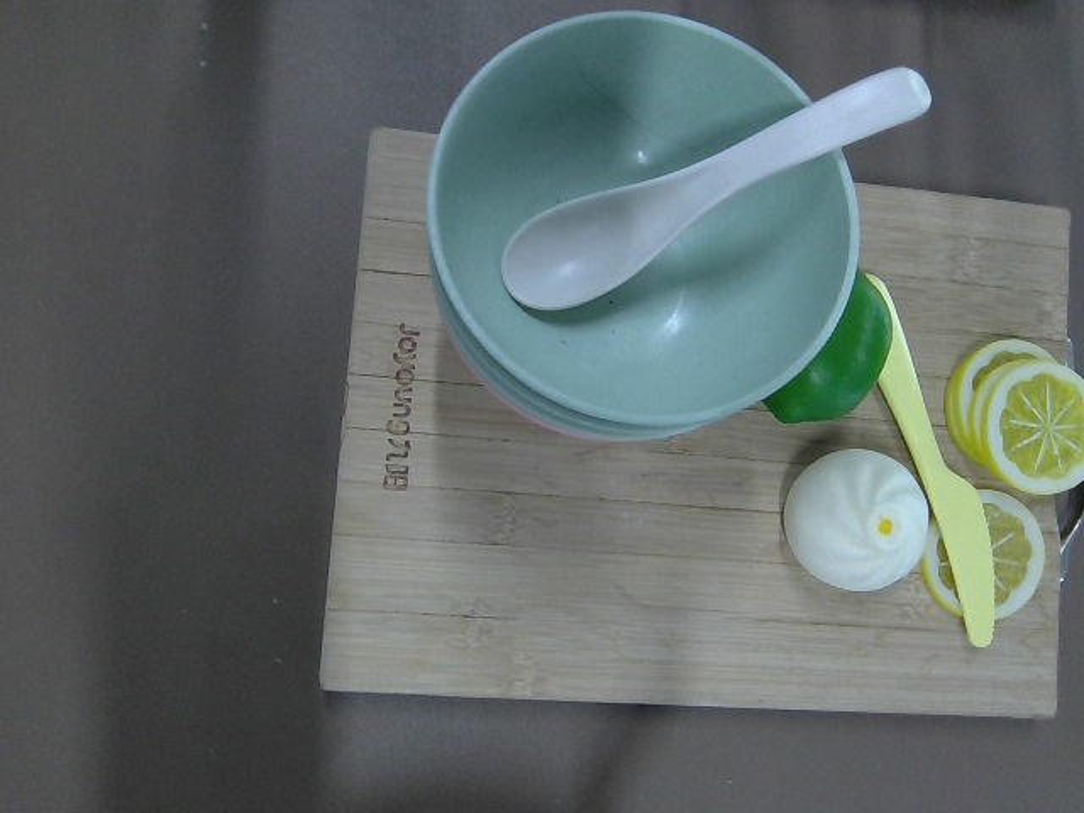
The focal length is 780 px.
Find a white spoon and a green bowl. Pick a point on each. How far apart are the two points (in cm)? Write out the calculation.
White spoon: pixel (578, 249), depth ≈ 28.2 cm
Green bowl: pixel (615, 97), depth ≈ 28.0 cm
Gap across the image ≈ 5.6 cm
Depth gap = 28.2 - 28.0 = 0.2 cm
Total distance = √(gap across the image² + depth gap²) = √(5.6² + 0.2²) = 5.6 cm
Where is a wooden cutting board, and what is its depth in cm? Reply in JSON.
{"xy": [517, 559], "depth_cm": 33.8}
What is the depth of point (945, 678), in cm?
35.7
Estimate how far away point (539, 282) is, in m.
0.282
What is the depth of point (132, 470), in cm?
33.0
